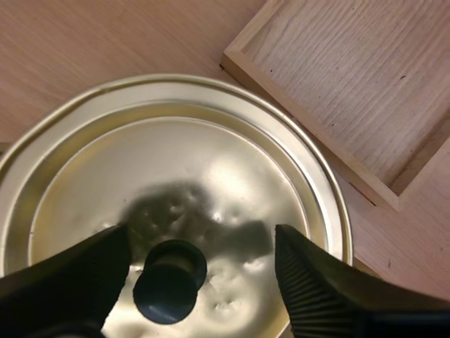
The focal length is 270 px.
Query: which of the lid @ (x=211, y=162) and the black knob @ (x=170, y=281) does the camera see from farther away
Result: The lid.
